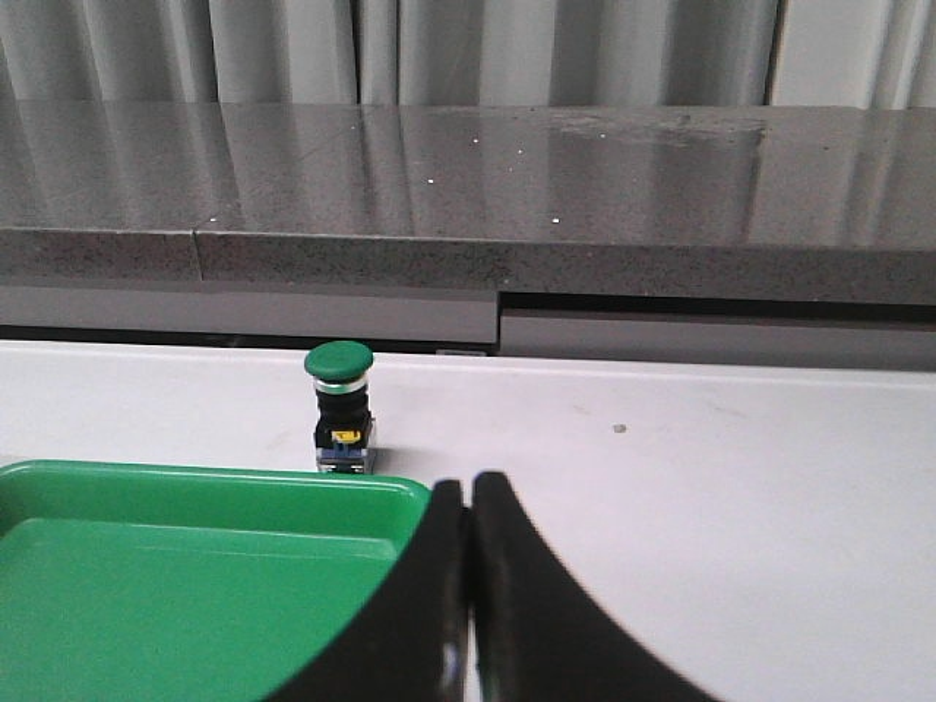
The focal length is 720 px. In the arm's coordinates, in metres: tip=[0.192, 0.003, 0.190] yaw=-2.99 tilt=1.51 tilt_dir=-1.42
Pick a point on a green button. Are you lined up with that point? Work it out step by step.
Green button: at (332, 361)
Where the gripper would land if it went straight down: below the image
Gap right in the image ≈ -0.076 m
Gap up in the image ≈ 0.259 m
Image right, in the arm's axes = (cos(yaw), sin(yaw)) = (cos(-2.99), sin(-2.99)) = (-0.989, -0.151)
Image up, in the arm's axes = (-sin(yaw), cos(yaw)) = (0.151, -0.989)
Move = gap right * image right + gap up * image up = -0.076 * (-0.989, -0.151) + 0.259 * (0.151, -0.989) = (0.114, -0.245) m
New position = tip + move = (0.192, 0.003) + (0.114, -0.245) = (0.306, -0.242) m
Length of the move = sqrt(0.114^2 + (-0.245)^2) = 0.270 m
Lined up (within 0.02 m)? 0.270 >= 0.02, so no
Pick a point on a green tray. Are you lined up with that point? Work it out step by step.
Green tray: at (157, 584)
Where the gripper would land if it went straight down: below the image
Gap right in the image ≈ -0.152 m
Gap up in the image ≈ 0.177 m
Image right, in the arm's axes = (cos(yaw), sin(yaw)) = (cos(-2.99), sin(-2.99)) = (-0.989, -0.151)
Image up, in the arm's axes = (-sin(yaw), cos(yaw)) = (0.151, -0.989)
Move = gap right * image right + gap up * image up = -0.152 * (-0.989, -0.151) + 0.177 * (0.151, -0.989) = (0.177, -0.152) m
New position = tip + move = (0.192, 0.003) + (0.177, -0.152) = (0.369, -0.149) m
Length of the move = sqrt(0.177^2 + (-0.152)^2) = 0.233 m
Lined up (within 0.02 m)? 0.233 >= 0.02, so no
